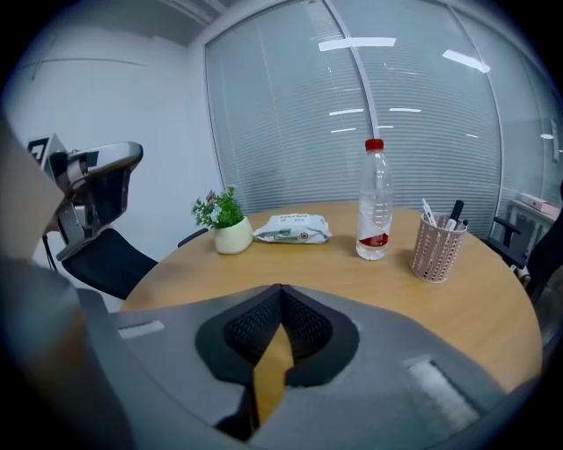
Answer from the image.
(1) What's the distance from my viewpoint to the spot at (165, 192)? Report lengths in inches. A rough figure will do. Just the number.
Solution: 30
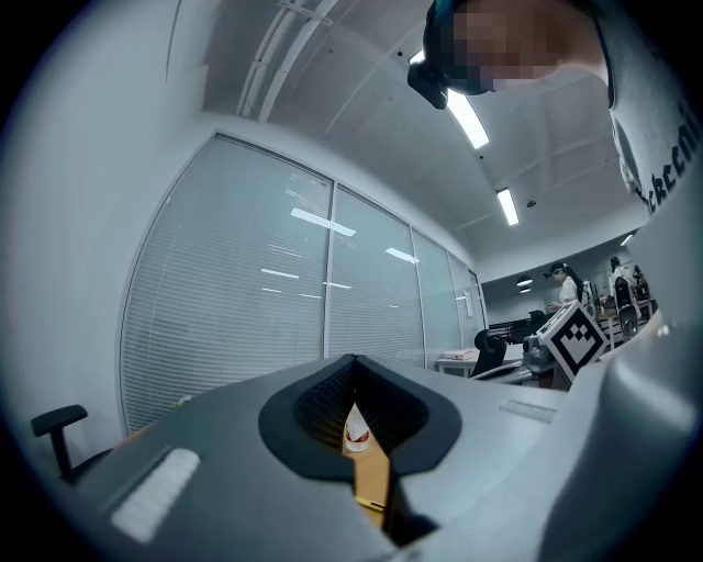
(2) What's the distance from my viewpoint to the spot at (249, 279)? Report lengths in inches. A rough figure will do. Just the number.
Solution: 31
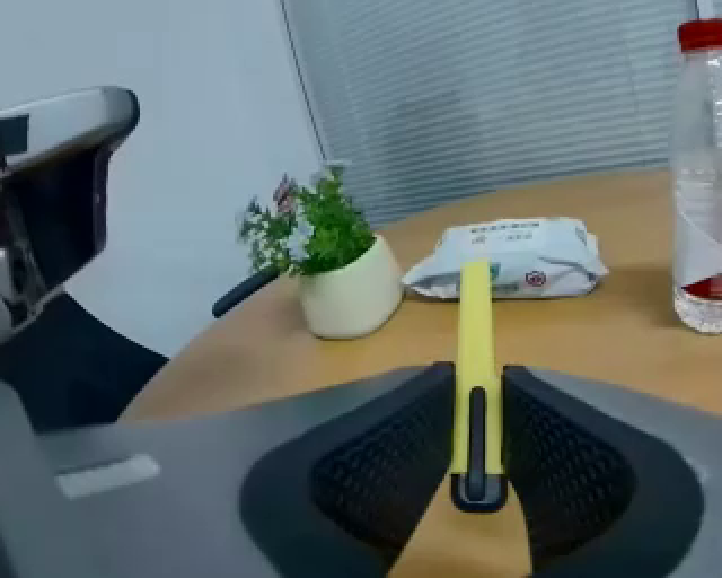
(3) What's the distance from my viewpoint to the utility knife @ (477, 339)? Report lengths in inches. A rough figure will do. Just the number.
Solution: 5
